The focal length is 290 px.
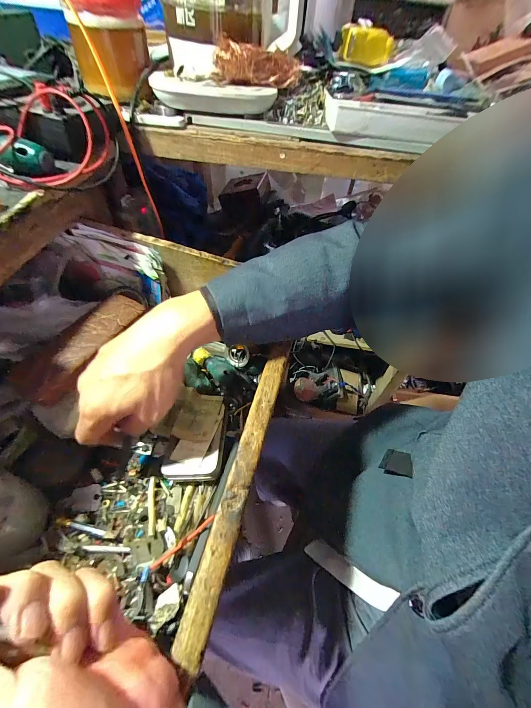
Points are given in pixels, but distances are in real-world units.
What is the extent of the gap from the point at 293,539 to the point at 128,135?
58.9cm

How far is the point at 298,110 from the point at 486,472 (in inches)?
18.77

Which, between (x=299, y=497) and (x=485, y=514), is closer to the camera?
(x=485, y=514)

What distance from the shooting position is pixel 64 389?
0.29 metres

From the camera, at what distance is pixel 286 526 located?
42.7 centimetres

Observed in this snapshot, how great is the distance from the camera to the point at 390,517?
13.38 inches

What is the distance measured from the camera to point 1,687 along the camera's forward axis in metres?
0.12

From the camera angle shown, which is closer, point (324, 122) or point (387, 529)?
point (387, 529)

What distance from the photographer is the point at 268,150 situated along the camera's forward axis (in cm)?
38.5

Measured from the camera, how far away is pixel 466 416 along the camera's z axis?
0.19 metres

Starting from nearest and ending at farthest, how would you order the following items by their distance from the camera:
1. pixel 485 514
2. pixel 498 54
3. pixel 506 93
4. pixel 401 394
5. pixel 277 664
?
pixel 485 514 < pixel 277 664 < pixel 401 394 < pixel 506 93 < pixel 498 54

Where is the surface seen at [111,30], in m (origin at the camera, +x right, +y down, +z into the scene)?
(-0.189, -0.396, 0.360)

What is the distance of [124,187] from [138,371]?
36.9 cm

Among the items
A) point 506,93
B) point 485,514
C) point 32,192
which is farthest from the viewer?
point 506,93

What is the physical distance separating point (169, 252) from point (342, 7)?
2.11 meters

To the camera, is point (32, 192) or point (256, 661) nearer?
point (32, 192)

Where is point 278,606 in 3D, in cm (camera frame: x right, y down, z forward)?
(1.5, 30.9, 36.0)

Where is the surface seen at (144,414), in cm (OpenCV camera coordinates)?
(-10.3, 5.1, 25.0)

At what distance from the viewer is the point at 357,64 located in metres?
0.43

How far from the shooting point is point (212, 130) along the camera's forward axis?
1.286 feet

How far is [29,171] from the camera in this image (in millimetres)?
302

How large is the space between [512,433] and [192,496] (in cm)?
27.8

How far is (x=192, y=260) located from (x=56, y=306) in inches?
6.58
